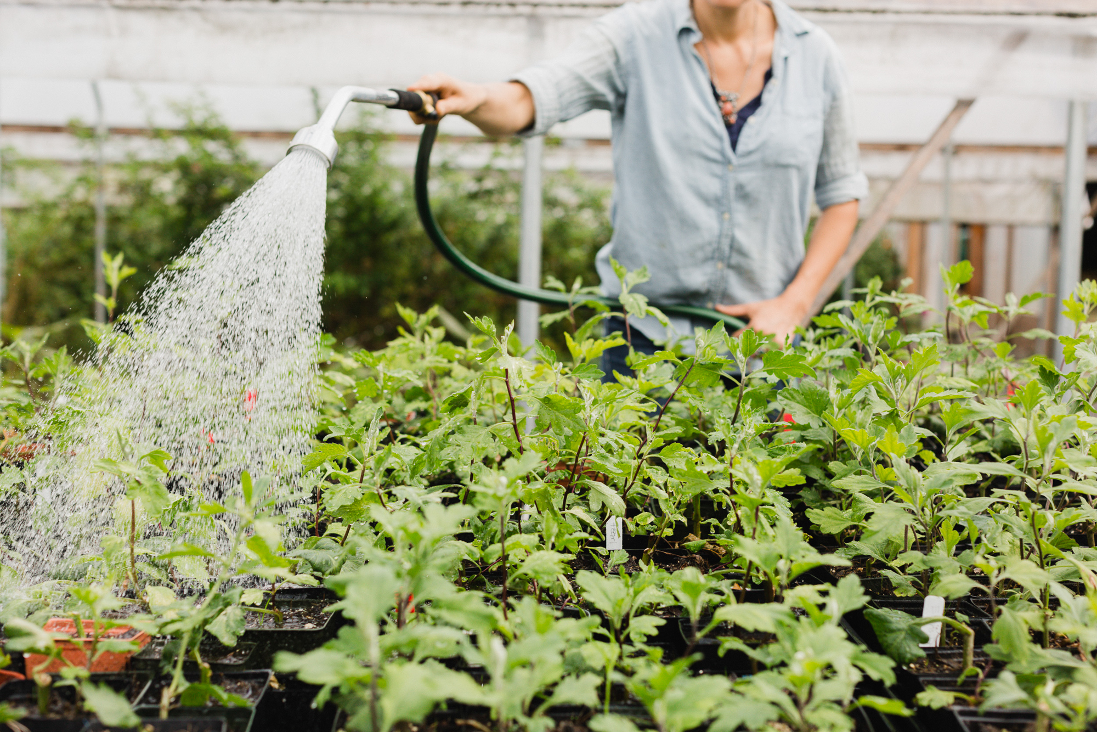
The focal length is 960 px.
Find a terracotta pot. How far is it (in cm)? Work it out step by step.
Location: (83, 646)
Endpoints: (24, 654), (147, 642)
Size in the image = sqrt((147 - 24)^2 + (654 - 642)^2) = 124 px
True size: about 10.7 cm
Distance from the camera = focal length * true size / size in the image = 960 * 10.7 / 124 = 82.8 cm
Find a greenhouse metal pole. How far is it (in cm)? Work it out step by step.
Location: (531, 205)
Endpoints: (527, 343), (534, 14)
Size in the image = sqrt((534 - 527)^2 + (343 - 14)^2) = 329 px
True size: about 88.6 cm
Distance from the camera = focal length * true size / size in the image = 960 * 88.6 / 329 = 258.5 cm
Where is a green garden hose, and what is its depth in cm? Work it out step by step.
Location: (503, 282)
Endpoints: (414, 200), (737, 328)
Size in the image = sqrt((737 - 414)^2 + (328 - 200)^2) = 347 px
True size: about 59.0 cm
Distance from the camera = focal length * true size / size in the image = 960 * 59.0 / 347 = 163.2 cm
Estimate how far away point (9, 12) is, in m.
2.40
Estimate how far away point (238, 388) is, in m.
1.11
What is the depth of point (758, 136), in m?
1.60
